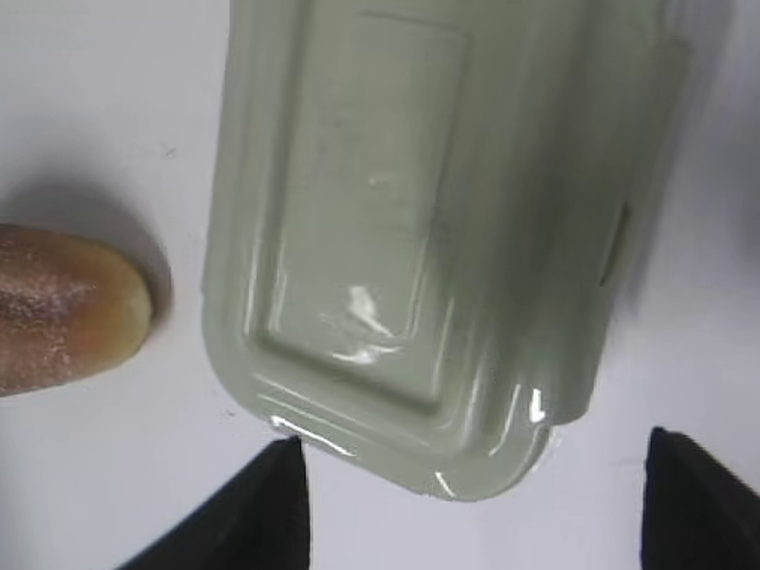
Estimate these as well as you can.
**Question:** Hey, is the lunch box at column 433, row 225 within 10 centimetres of your fingertips right now?
**Answer:** yes

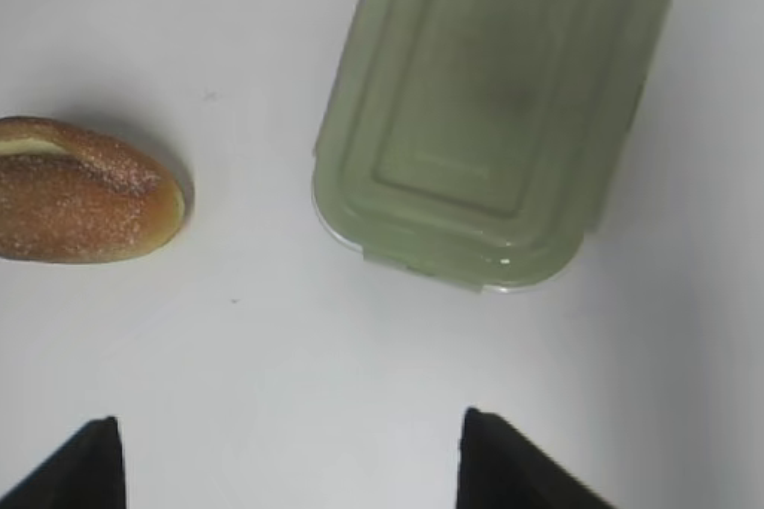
**Question:** Hey, is the sage-green lidded lunch box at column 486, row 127 within 10 centimetres of your fingertips right now?
**Answer:** no

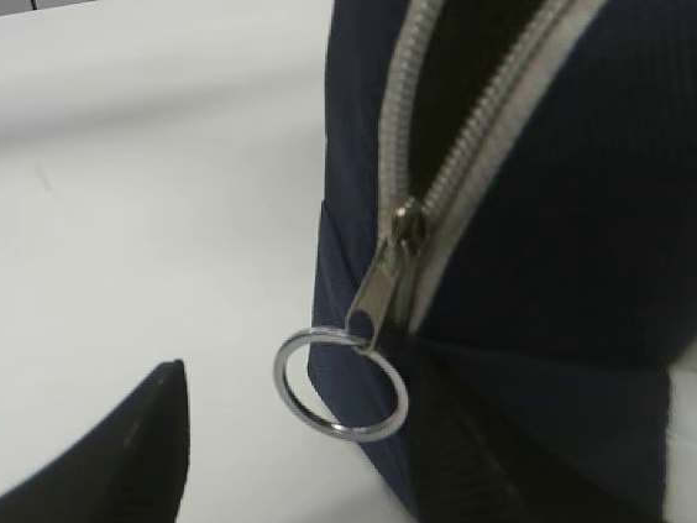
**Question:** Hey, is the bag at column 598, row 247 within 10 centimetres of your fingertips right now?
**Answer:** yes

